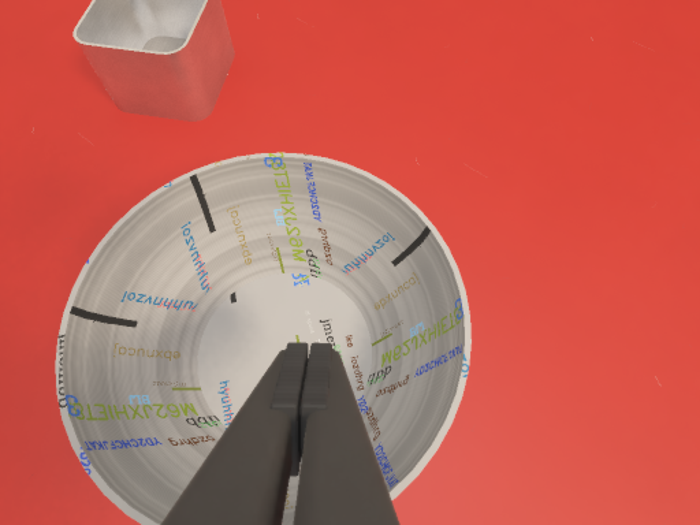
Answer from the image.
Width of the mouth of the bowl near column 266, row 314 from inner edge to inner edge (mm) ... 133
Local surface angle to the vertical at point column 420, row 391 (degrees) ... 30
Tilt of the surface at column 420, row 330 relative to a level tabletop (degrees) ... 59
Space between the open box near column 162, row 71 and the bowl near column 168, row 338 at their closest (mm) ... 79
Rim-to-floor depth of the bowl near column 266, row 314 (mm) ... 50
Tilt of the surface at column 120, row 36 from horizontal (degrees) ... 90
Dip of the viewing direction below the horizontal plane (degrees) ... 64
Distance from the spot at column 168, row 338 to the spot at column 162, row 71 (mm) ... 135
